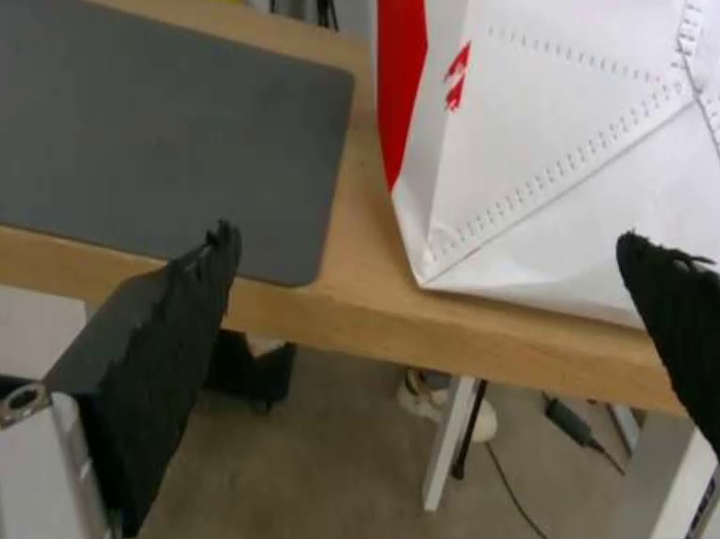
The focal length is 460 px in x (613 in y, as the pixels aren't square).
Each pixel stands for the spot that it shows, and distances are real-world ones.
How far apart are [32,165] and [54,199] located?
0.126ft

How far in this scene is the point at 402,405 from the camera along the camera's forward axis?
4.391ft

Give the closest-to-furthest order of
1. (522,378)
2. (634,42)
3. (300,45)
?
(634,42) < (522,378) < (300,45)

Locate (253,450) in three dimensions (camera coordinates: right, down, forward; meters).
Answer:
(-0.256, 0.328, 1.143)

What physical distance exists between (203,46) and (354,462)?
87.3 cm

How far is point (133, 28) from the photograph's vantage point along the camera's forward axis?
1.637 feet

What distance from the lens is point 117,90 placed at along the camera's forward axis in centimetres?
36.2

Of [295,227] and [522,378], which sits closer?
[522,378]

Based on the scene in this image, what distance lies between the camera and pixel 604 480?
1273mm

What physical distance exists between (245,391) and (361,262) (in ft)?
3.499

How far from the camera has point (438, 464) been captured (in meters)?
1.077

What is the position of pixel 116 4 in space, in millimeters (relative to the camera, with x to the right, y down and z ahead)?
(-305, -251, 582)

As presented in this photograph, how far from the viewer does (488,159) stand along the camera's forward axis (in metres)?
0.207

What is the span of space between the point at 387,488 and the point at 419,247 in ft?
3.271

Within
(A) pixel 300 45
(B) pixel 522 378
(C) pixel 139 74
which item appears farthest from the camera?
(A) pixel 300 45

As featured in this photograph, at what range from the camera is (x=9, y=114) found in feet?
0.975

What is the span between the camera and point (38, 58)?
376 mm

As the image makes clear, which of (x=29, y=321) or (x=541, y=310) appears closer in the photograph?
(x=541, y=310)

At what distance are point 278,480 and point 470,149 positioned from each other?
3.313 feet

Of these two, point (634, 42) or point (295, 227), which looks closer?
point (634, 42)

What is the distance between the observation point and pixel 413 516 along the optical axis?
109.6 centimetres

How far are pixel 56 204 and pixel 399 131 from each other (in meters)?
0.173

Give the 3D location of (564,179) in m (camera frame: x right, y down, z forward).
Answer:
(0.094, -0.031, 0.202)
